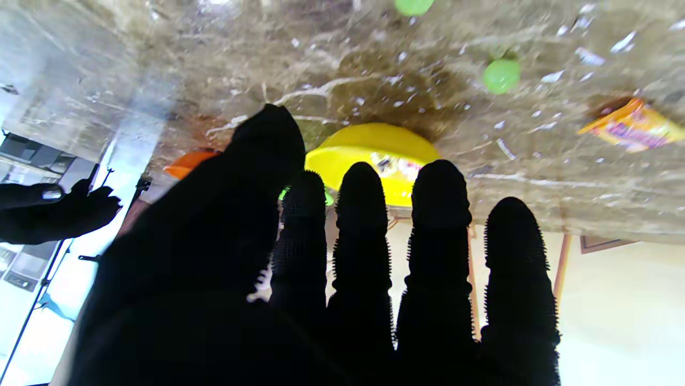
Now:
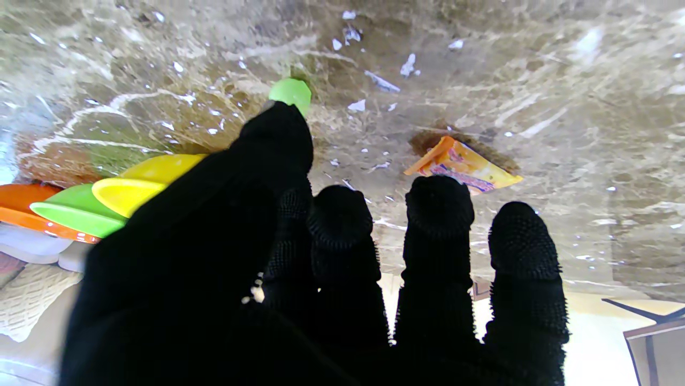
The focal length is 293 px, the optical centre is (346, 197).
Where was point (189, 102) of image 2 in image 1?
[393, 82]
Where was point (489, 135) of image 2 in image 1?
[677, 96]
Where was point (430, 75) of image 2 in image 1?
[640, 50]
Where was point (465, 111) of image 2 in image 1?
[661, 77]
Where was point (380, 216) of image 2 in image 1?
[517, 171]
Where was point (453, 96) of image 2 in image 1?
[655, 65]
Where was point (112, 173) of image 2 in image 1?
hidden
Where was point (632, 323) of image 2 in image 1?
out of view
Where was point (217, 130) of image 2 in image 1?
[403, 102]
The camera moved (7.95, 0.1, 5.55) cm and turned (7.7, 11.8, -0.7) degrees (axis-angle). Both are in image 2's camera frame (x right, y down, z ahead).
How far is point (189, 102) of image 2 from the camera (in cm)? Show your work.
Same point in image 1: (393, 82)
Lens distortion: small
Corrected for the turn = (393, 82) rotated by (-7.7, -11.8, 0.7) degrees = (333, 127)
Shift in x = 333 - 189 = 144 px
Pixels from centre = 333 - 346 = -13 px
Depth = (focal length * move right - pixels from centre * move ahead) / shift = (293 * 7.95 - (-13) * 5.55) / 144 = (2329.35 - (-72.15)) / 144 = 2401.5 / 144 = 16.7 cm
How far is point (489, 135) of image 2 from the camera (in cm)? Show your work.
Same point in image 1: (677, 96)
Lens distortion: too large to triangulate
Depth ≈ 15.0 cm
